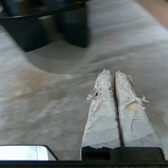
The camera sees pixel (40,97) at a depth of 92.9 cm.
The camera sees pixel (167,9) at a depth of 139.8 cm.
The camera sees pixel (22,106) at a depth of 90.9 cm.
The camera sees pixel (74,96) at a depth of 88.9 cm.
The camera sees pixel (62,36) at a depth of 134.1 cm.
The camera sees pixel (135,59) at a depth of 100.6 cm.
